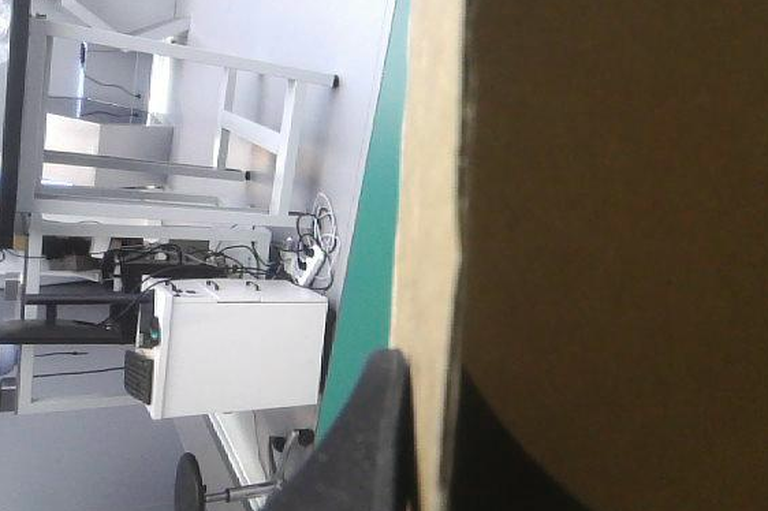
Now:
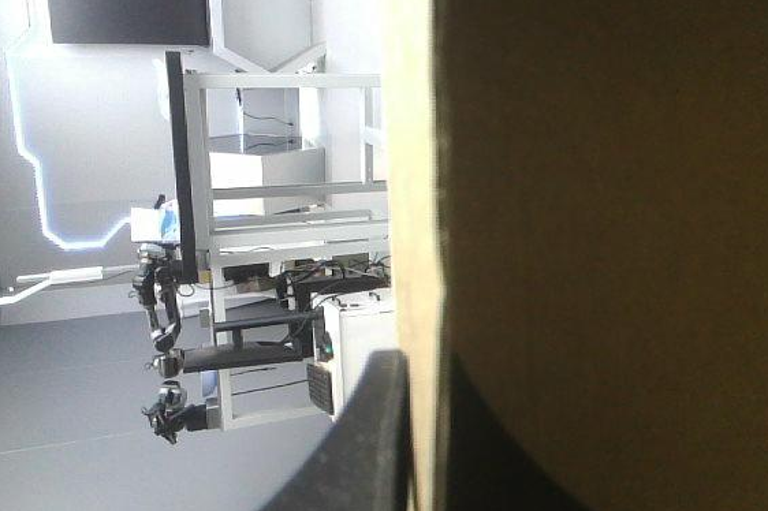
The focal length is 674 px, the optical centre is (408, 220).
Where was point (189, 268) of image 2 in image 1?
[3, 231]
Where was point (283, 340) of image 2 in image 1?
[103, 322]
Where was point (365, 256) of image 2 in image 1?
[205, 243]
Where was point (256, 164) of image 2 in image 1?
[92, 132]
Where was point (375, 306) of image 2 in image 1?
[213, 295]
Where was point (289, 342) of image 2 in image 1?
[109, 324]
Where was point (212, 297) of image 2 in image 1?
[26, 266]
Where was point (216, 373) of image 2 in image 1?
[18, 351]
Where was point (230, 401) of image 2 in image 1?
[30, 383]
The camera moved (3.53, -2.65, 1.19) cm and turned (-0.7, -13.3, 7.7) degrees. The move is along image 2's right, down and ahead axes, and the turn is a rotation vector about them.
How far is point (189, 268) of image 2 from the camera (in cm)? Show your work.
In image 1: (3, 231)
Lens distortion: small
Without the rotation = (3, 231) rotated by (0.7, 13.3, -7.7) degrees = (197, 261)
Shift in x = 197 − 189 = 8 px, too small to triangulate
Estimated depth ≈ 222.5 cm
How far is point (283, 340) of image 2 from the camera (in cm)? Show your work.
In image 1: (103, 322)
Lens distortion: small
Without the rotation = (103, 322) rotated by (0.7, 13.3, -7.7) degrees = (291, 334)
Shift in x = 291 − 283 = 8 px, too small to triangulate
Estimated depth ≈ 249.4 cm
